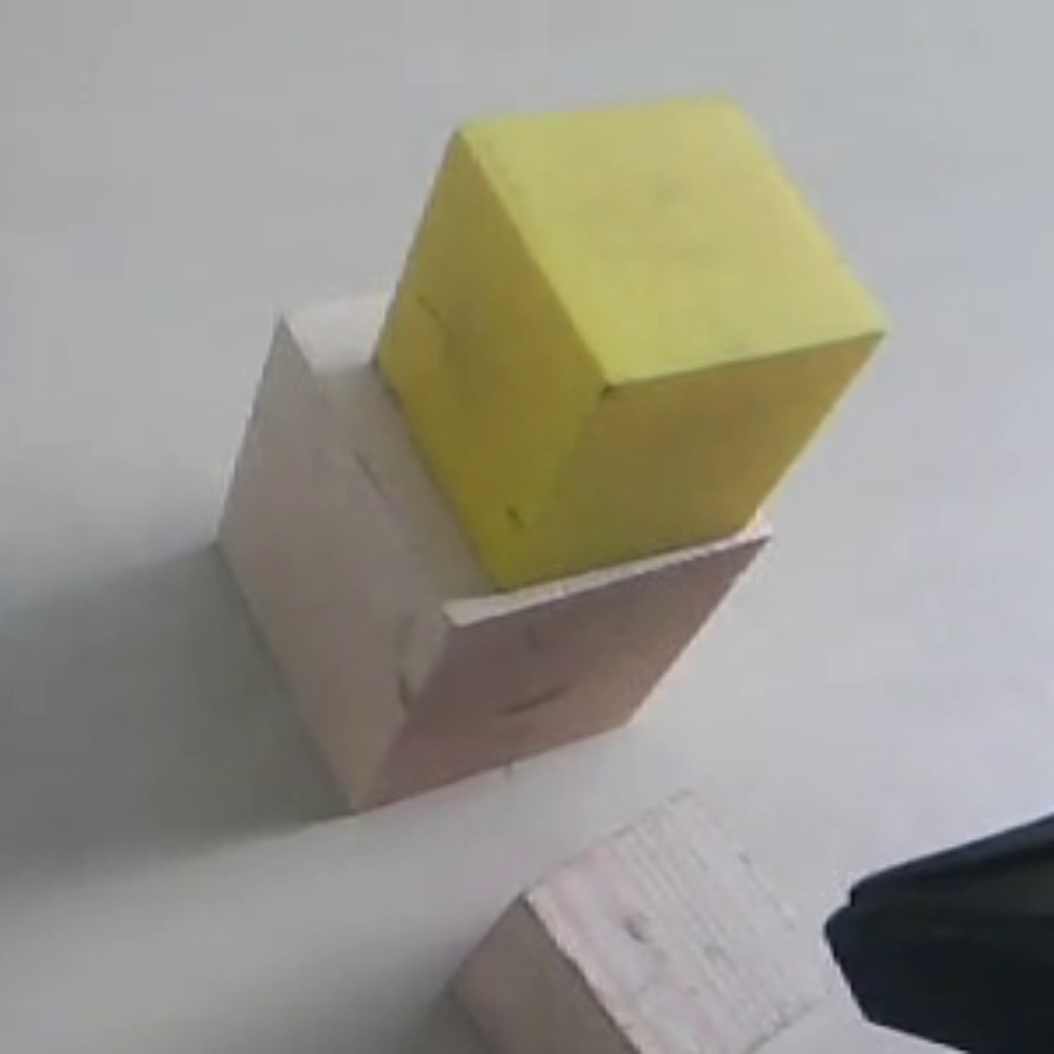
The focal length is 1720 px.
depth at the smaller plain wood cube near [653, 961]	0.337 m
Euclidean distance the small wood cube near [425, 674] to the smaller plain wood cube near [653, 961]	0.072 m
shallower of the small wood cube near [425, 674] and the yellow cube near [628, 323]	the yellow cube
